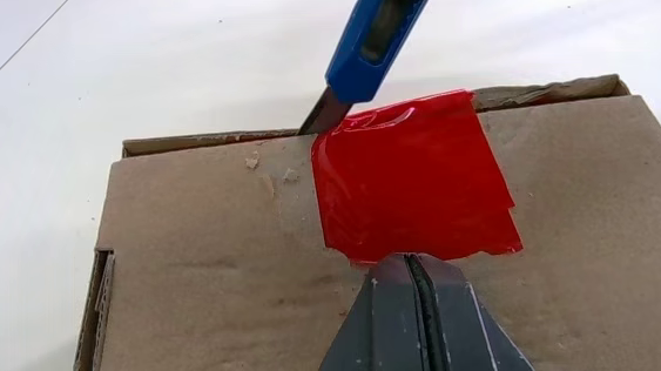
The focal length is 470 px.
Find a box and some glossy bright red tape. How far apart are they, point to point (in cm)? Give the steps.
Box: at (220, 297), depth ≈ 10.0 cm
Glossy bright red tape: at (407, 175), depth ≈ 11.1 cm
Difference in the image plane ≈ 5.0 cm
Depth difference = 11.1 − 10.0 = 1.1 cm
Distance = √(difference in the image plane² + depth difference²) = √(5.0² + 1.1²) = 5.1 cm
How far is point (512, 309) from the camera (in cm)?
9.7
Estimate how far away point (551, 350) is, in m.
0.092
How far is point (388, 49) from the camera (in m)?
0.114
